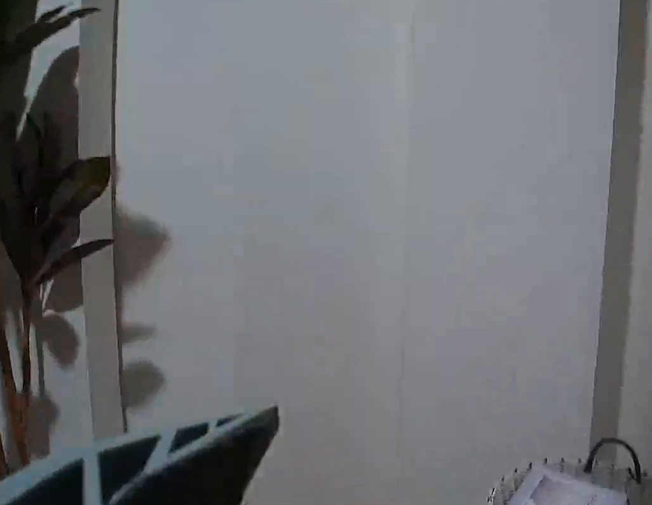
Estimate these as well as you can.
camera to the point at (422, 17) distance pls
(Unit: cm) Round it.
It's roughly 143cm from the lens.
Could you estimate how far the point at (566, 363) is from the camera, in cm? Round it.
Approximately 152cm.
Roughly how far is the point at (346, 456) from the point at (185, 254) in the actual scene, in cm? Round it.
About 73cm.
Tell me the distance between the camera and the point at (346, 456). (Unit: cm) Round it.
Somewhere near 180cm.
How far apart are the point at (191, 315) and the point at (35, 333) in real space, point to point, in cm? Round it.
Looks like 39cm.
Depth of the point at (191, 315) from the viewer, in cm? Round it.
It's roughly 178cm from the lens.
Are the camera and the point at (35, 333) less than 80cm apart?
no
